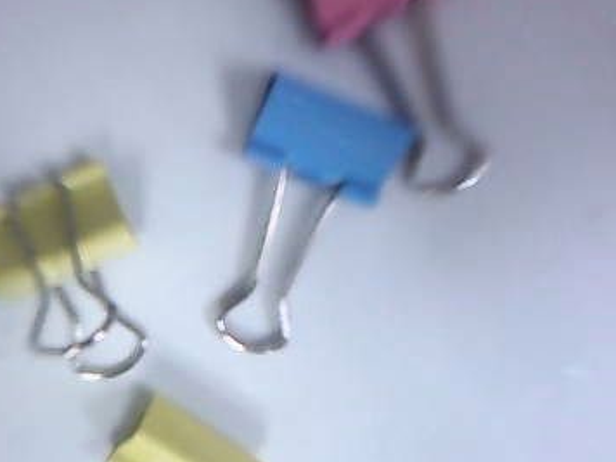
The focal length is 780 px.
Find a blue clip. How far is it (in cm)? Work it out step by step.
Location: (334, 142)
Endpoints: (259, 114), (396, 168)
Apparent span = √((396 − 259)² + (168 − 114)²) = 147 px
Actual span ≈ 2.6 cm
Distance from the camera = focal length × actual span / apparent span = 780 × 2.6 / 147 = 13.8 cm
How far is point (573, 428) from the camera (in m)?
0.160
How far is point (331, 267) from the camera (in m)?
0.146
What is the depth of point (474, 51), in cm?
13.9
